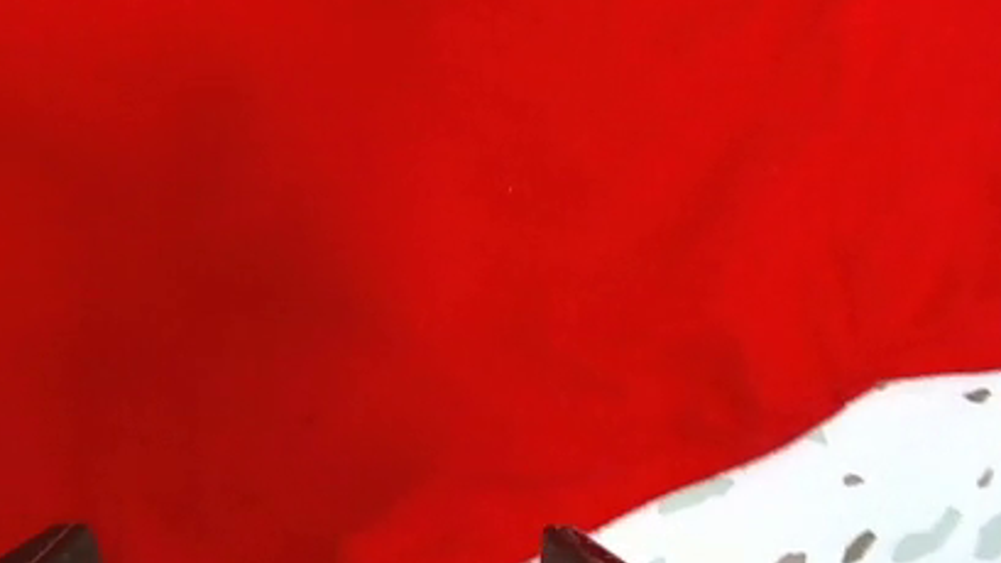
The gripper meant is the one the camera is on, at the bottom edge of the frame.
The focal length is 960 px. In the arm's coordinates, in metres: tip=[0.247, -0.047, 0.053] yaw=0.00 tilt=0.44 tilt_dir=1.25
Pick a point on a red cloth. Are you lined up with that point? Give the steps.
Red cloth: pixel (316, 194)
Spot straight below the gripper: (291, 418)
Gap right in the picture ≈ 0.006 m
Gap up in the picture ≈ 0.044 m
Picture right, in the arm's axes = (cos(yaw), sin(yaw)) = (cos(0.00), sin(0.00)) = (1.000, 0.000)
Picture up, in the arm's axes = (-sin(yaw), cos(yaw)) = (0.000, 1.000)
Move = gap right × picture right + gap up × picture up = 0.006 × (1.000, 0.000) + 0.044 × (0.000, 1.000) = (0.006, 0.044) m
Goal = tip + move = (0.247, -0.047) + (0.006, 0.044) = (0.253, -0.003) m
Distance to move = √(0.006² + 0.044²) = 0.044 m
Lined up (within 0.02 m)? 0.044 ≥ 0.02, so no
